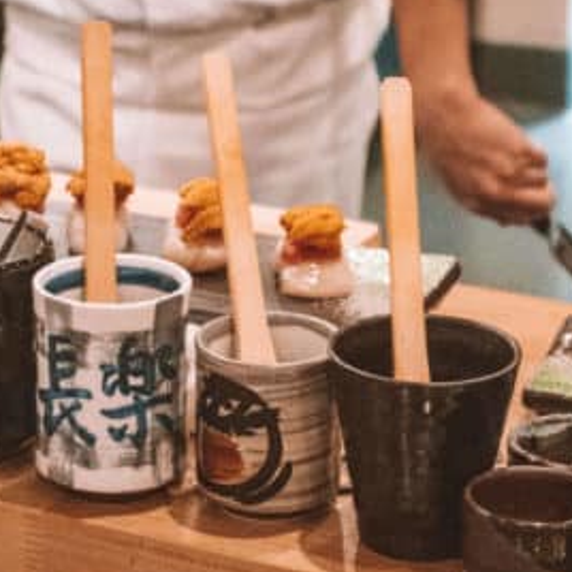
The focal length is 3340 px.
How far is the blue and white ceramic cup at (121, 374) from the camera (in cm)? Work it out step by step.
Endpoints: (118, 255), (118, 497)
Physical size ≈ 11.7 cm
Apparent size = 497 - 255 = 242 px
Depth = focal length * physical size / apparent size = 3340 * 11.7 / 242 = 161.5 cm
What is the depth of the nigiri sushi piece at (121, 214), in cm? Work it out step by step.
Endpoints: (118, 162), (118, 252)
Physical size ≈ 5.1 cm
Apparent size = 252 - 162 = 90 px
Depth = focal length * physical size / apparent size = 3340 * 5.1 / 90 = 189.3 cm
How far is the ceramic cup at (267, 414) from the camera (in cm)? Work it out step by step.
Endpoints: (269, 311), (269, 517)
Physical size ≈ 10.0 cm
Apparent size = 517 - 311 = 206 px
Depth = focal length * physical size / apparent size = 3340 * 10.0 / 206 = 162.1 cm
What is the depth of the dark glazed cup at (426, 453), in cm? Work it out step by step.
Endpoints: (431, 313), (431, 561)
Physical size ≈ 11.7 cm
Apparent size = 561 - 313 = 248 px
Depth = focal length * physical size / apparent size = 3340 * 11.7 / 248 = 157.6 cm
